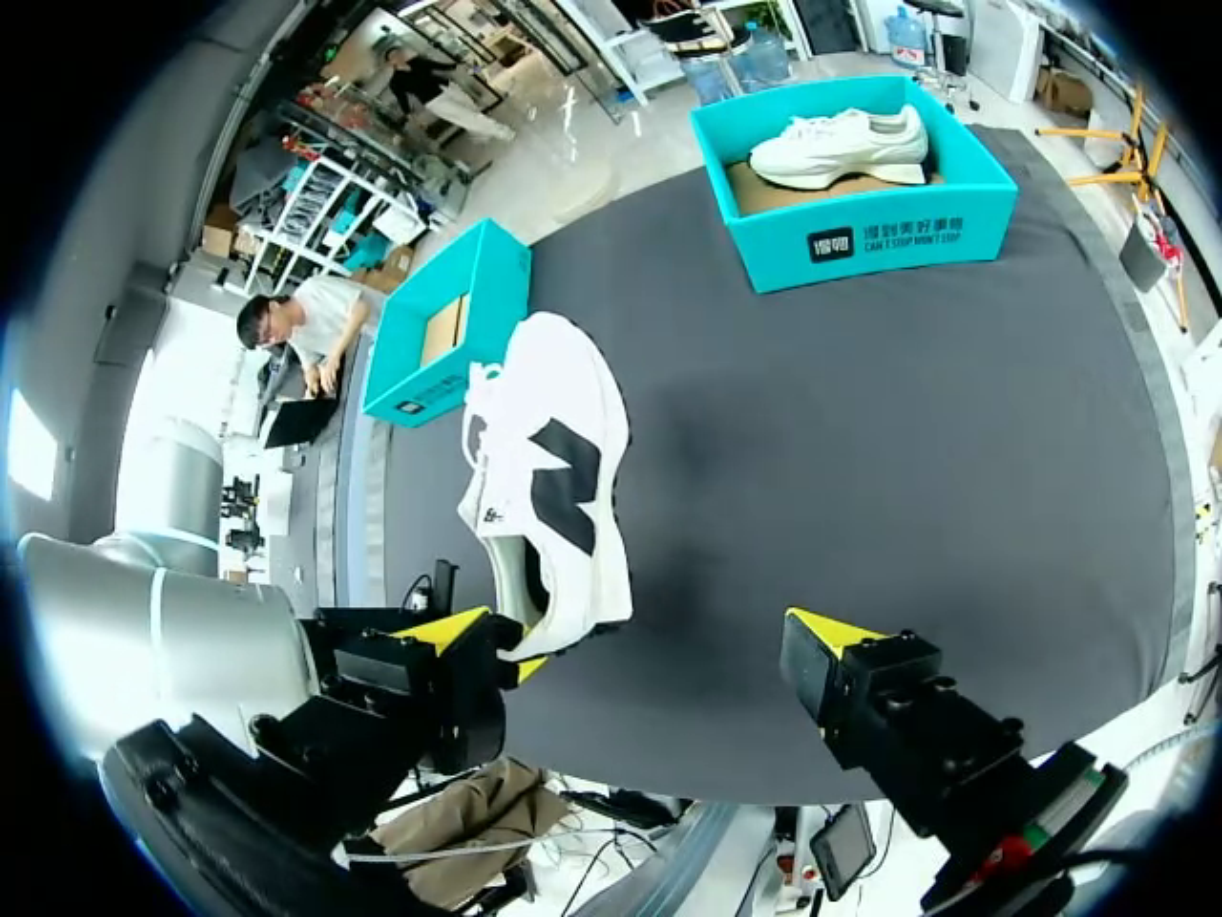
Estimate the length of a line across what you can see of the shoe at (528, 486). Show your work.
Real span ≈ 11.6 cm
Opposite edges: (468, 488), (613, 485)
Apparent span = sqrt((613 - 468)^2 + (488 - 485)^2) = 145 px
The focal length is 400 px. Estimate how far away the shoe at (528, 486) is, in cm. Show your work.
Distance from the camera = focal length * real span / apparent span = 400 * 11.6 / 145 = 32.0 cm
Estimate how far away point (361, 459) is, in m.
1.159
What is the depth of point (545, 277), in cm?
68.2
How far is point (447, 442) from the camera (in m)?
0.729
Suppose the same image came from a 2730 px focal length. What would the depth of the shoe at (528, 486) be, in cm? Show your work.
Distance from the camera = focal length * real span / apparent span = 2730 * 11.6 / 145 = 218.4 cm
